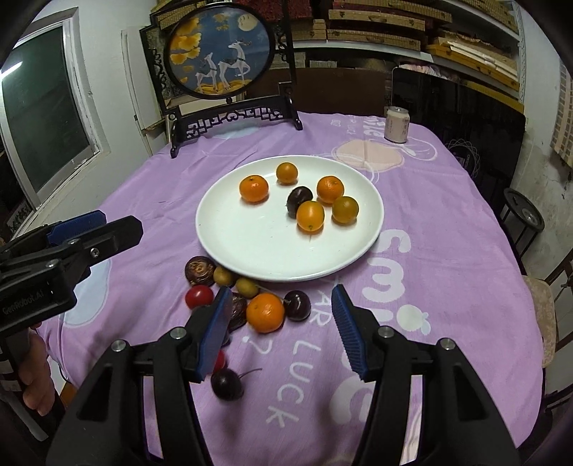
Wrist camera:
- How far is the point at (181, 276) from where the picture was taken in mm?
- 258mm.
- Is it the case that the point at (450, 248) is closer to the camera than the point at (96, 188)?
- Yes.
- I need the depth offset of the point at (146, 124) relative to the point at (422, 313), please. Measure in mm.
- 1012mm.
- distance from camera to the point at (287, 381) in mm?
- 168mm.
- Please report the distance between the lens and the point at (162, 119). Measure in mm.
- 1308mm.
